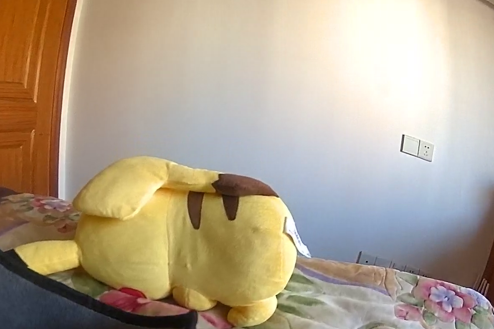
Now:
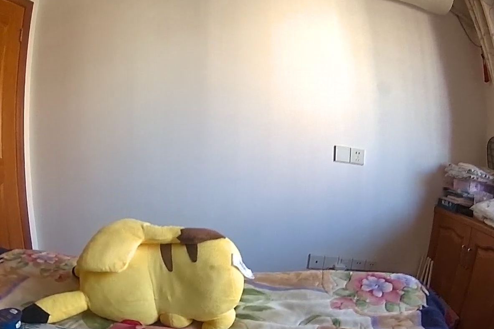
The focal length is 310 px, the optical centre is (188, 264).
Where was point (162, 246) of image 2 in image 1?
[191, 194]
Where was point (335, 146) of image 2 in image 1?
[404, 135]
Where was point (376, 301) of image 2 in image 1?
[446, 317]
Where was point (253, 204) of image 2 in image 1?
[306, 185]
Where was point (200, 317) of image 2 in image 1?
[228, 299]
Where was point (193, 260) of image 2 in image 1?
[231, 217]
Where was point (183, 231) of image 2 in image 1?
[222, 176]
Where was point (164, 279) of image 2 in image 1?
[186, 238]
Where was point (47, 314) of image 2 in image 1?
[25, 264]
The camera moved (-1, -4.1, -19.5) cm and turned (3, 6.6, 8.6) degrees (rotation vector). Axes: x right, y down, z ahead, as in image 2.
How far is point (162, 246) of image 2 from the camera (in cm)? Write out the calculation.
Match in image 1: (191, 194)
Lens distortion: small
Without the rotation = (191, 194) rotated by (-3, -6.6, -8.6) degrees = (146, 213)
Disparity in y = 213 − 246 = -33 px
Pixels from centre = 213 − 264 = -51 px
Depth = (focal length × move down − pixels from centre × move ahead) / disparity = (310 × (-4.1) − (-51) × (-19.5)) / (-33) = (-1271 − 994.5) / (-33) = -2265.5 / (-33) = 68.7 cm
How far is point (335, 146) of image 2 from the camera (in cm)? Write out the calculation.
Match in image 1: (404, 135)
Lens distortion: too large to triangulate
Depth by eye ≈ 138.2 cm
